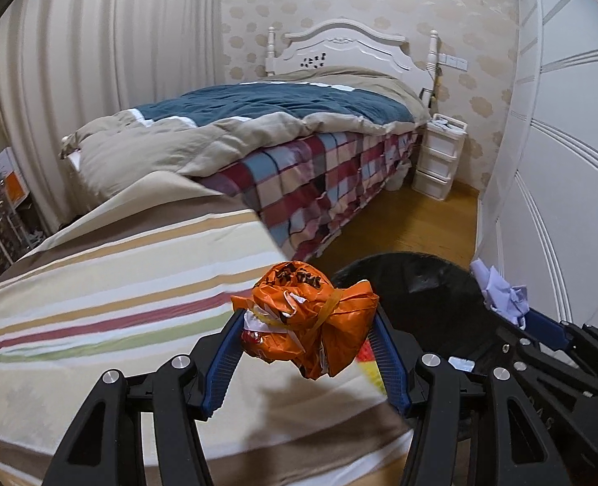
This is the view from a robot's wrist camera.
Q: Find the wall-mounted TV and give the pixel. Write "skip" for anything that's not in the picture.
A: skip
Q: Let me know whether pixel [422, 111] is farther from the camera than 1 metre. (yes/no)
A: yes
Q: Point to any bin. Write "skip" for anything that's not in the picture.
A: [404, 276]
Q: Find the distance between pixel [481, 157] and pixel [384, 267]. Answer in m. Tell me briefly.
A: roughly 1.892 metres
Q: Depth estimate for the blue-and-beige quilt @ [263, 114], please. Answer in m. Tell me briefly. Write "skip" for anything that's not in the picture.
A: 0.487 metres from the camera.
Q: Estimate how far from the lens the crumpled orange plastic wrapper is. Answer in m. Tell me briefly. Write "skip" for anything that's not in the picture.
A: About 0.092 metres.
